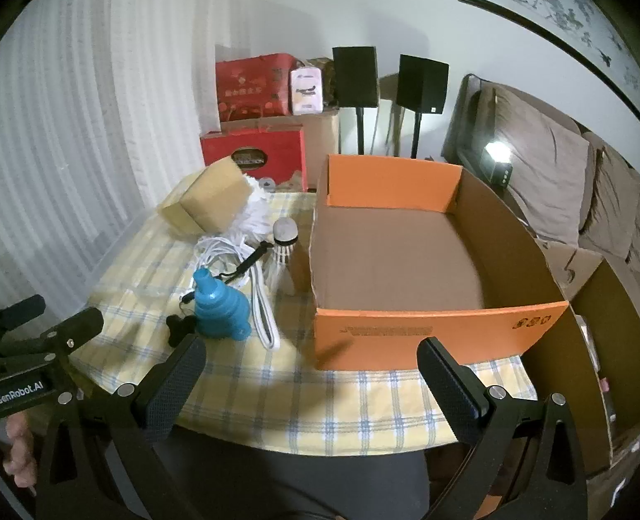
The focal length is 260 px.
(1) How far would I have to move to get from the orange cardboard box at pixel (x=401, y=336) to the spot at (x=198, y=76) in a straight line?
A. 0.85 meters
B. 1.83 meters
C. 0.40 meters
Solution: A
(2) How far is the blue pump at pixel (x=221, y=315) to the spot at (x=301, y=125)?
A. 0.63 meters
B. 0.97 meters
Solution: A
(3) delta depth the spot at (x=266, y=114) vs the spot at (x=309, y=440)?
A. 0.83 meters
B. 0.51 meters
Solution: B
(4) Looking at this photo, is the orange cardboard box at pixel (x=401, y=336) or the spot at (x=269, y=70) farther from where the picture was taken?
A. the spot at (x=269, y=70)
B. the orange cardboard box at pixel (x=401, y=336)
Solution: A
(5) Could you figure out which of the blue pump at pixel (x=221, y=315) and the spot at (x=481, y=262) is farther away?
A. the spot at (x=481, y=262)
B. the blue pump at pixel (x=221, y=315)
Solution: A
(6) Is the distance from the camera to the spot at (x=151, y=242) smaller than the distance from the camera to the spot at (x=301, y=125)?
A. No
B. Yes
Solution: B
